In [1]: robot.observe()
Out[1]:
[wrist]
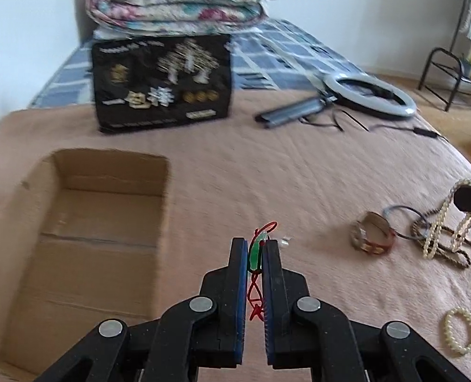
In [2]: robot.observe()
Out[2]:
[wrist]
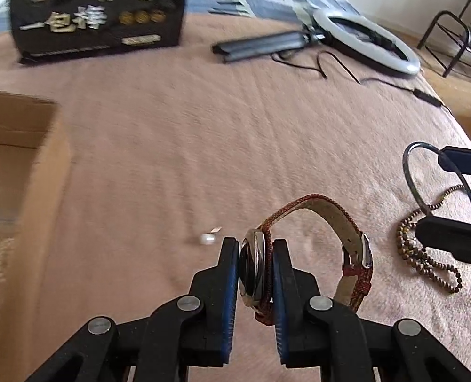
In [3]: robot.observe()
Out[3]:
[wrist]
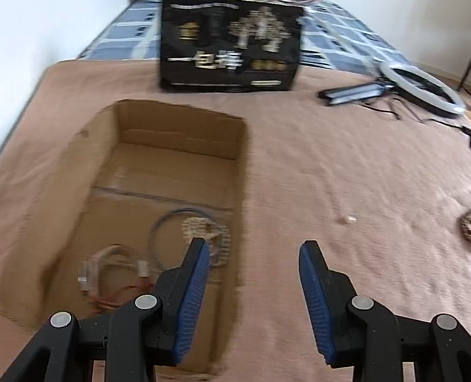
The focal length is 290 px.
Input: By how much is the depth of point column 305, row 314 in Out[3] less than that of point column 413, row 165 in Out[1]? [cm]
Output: 21.6 cm
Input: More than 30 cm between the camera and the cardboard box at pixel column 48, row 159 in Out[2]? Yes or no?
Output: No
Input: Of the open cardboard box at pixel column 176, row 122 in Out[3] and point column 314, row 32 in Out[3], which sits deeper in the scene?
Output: Point column 314, row 32 in Out[3]
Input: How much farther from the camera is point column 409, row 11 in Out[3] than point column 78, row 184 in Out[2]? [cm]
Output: 111.0 cm
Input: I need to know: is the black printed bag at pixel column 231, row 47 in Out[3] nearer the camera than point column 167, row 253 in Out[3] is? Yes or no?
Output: No
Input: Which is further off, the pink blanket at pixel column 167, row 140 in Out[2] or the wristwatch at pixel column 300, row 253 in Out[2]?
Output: The pink blanket
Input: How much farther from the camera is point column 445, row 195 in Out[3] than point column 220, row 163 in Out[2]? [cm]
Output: 8.6 cm
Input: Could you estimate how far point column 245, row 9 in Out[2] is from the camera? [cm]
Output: 49.8 cm
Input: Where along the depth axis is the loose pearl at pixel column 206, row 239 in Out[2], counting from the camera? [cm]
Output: 21.8 cm
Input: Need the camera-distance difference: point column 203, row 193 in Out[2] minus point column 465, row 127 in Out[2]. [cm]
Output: -82.8 cm
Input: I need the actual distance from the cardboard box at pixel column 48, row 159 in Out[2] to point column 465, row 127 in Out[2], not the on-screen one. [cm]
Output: 156.6 cm
